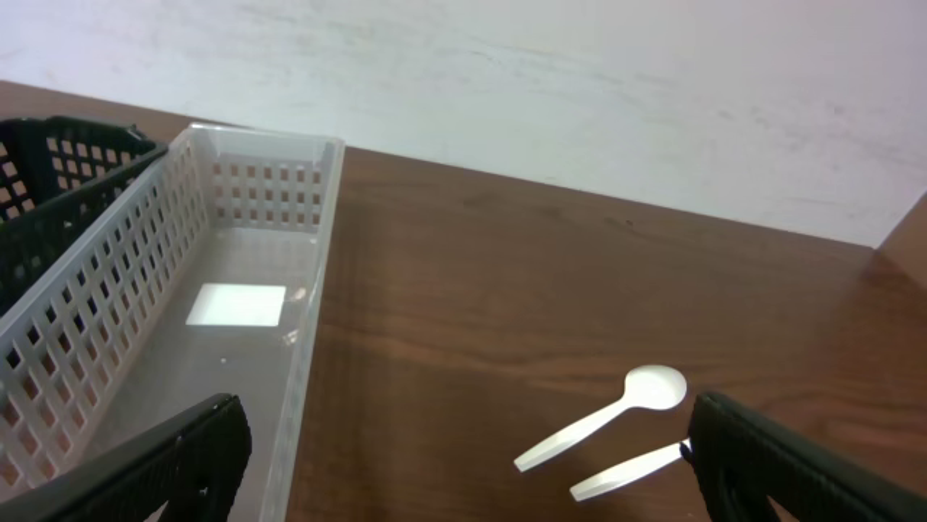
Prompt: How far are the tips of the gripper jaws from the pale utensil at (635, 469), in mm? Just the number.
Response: 231

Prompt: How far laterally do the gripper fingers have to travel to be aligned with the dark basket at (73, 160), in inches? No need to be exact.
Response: 12 to the left

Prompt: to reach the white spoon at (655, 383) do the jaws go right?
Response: Yep

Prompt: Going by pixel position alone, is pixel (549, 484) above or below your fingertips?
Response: Below

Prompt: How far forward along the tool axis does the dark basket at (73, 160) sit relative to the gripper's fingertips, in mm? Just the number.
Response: 282

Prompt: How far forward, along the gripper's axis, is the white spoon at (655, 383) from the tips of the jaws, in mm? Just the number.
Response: 199

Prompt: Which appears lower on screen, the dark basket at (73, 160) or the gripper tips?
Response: The gripper tips

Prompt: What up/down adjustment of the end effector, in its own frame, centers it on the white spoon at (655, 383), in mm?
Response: 151 down

